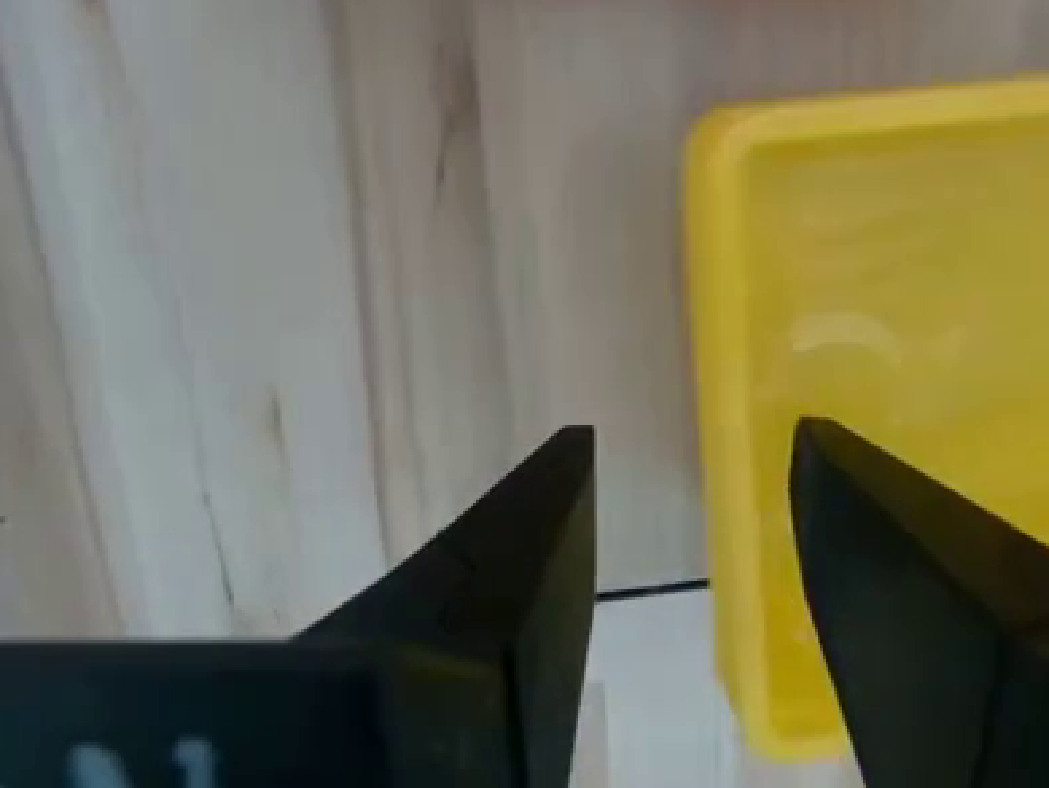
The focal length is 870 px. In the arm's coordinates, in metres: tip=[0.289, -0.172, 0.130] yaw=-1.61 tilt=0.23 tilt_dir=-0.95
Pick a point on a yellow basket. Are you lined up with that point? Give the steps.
Yellow basket: pixel (1031, 361)
Going straight down, the gripper lands at: (559, 270)
Error right in the image ≈ 0.127 m
Error up in the image ≈ -0.023 m
Image right, in the arm's axes = (cos(yaw), sin(yaw)) = (cos(-1.61), sin(-1.61)) = (-0.039, -0.999)
Image up, in the arm's axes = (-sin(yaw), cos(yaw)) = (0.999, -0.039)
Move = error right × image right + error up × image up = 0.127 × (-0.039, -0.999) + (-0.023) × (0.999, -0.039) = (-0.028, -0.126) m
Goal = tip + move = (0.289, -0.172) + (-0.028, -0.126) = (0.261, -0.298) m
Distance to move = √((-0.028)² + (-0.126)²) = 0.129 m
Lined up (within 0.02 m)? 0.129 ≥ 0.02, so no
